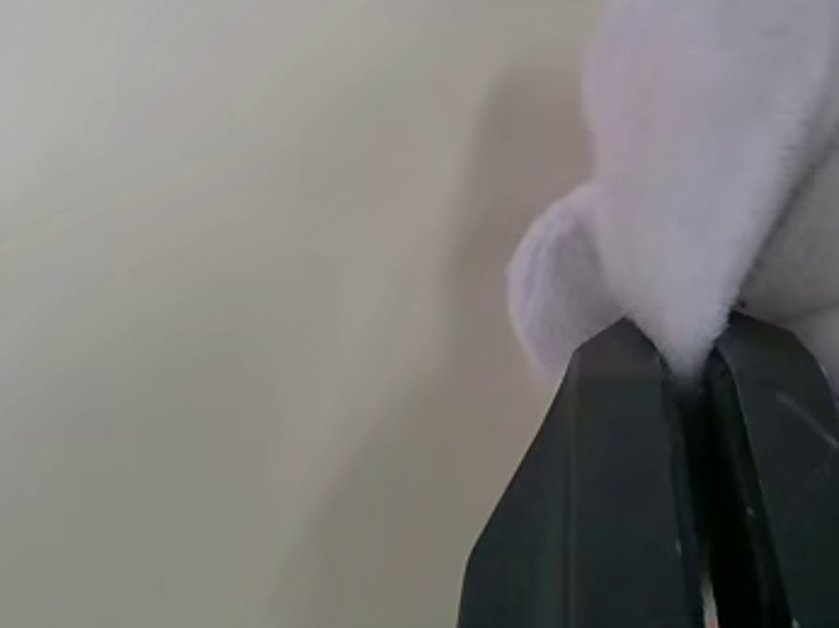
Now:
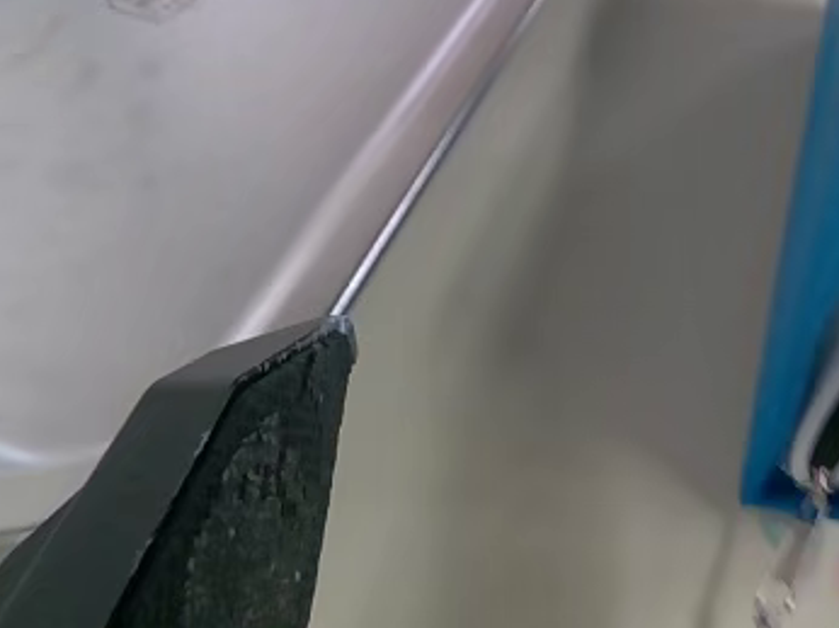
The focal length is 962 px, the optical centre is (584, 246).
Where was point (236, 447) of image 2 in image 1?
on the gripper
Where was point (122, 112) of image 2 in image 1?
out of view
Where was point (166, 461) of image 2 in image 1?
on the gripper
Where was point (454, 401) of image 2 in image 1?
out of view
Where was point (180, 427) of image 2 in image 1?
on the gripper
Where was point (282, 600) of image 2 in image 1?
on the gripper
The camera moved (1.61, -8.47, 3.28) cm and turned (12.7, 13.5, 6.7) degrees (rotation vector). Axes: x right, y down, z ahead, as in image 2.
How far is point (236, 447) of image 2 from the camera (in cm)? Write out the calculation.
In image 1: it moves with the camera, so can't triangulate
Depth ~ 7.2 cm
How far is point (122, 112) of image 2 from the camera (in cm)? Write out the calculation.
In image 1: out of view, so can't triangulate
Depth ~ 23.7 cm
